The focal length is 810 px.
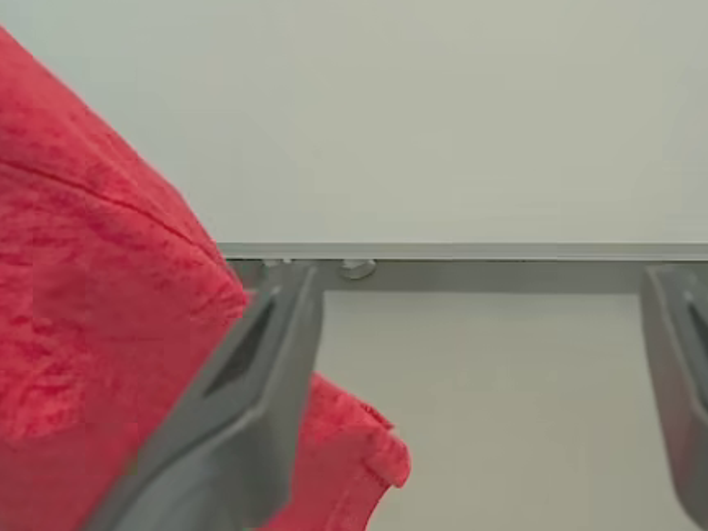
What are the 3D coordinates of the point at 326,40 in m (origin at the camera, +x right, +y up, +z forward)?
(-0.023, 0.193, 0.690)

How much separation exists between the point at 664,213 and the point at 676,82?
0.426 feet

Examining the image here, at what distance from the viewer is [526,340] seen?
770 millimetres

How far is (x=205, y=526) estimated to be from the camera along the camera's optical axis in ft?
0.258

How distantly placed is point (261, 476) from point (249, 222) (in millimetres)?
764

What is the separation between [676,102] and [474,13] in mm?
183

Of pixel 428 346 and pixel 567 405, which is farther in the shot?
pixel 428 346

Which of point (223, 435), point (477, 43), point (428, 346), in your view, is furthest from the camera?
point (428, 346)

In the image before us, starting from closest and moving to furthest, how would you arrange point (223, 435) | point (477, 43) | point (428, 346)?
point (223, 435), point (477, 43), point (428, 346)

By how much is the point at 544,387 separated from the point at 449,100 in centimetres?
27.0

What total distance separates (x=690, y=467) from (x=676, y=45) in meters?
0.599

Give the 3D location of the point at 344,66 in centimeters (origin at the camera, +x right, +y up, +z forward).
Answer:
(-0.7, 17.4, 70.2)

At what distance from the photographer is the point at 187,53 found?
2.419 ft

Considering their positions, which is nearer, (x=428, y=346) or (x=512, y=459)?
(x=512, y=459)

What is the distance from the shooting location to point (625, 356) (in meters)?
0.722

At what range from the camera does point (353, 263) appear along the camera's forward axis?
88.9 centimetres

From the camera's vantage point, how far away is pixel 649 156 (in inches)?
26.45

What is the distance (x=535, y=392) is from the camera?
717 millimetres

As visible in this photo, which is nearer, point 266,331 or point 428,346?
point 266,331

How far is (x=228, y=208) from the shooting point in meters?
0.841

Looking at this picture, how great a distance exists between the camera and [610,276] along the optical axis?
815 millimetres

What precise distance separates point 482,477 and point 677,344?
596 mm

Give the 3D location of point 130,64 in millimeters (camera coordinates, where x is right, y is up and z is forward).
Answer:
(-205, 186, 762)
